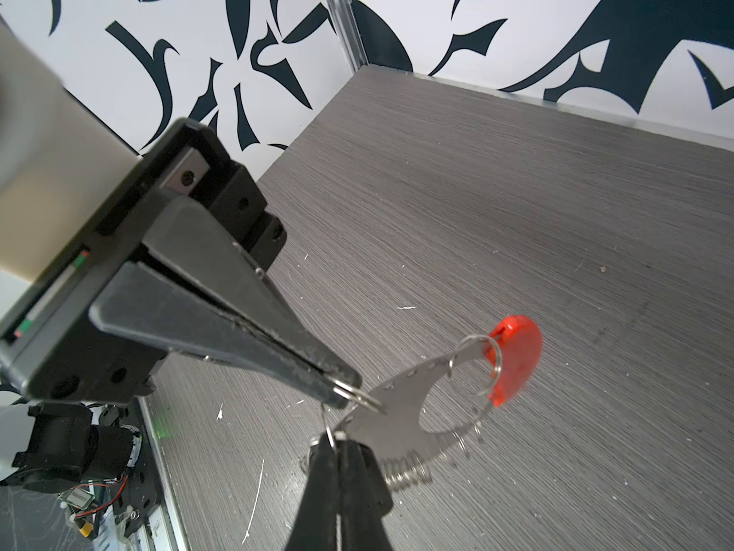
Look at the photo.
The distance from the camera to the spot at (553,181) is 399 mm.
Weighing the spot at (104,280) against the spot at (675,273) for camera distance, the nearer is the spot at (104,280).
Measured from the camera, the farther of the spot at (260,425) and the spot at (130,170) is the spot at (260,425).
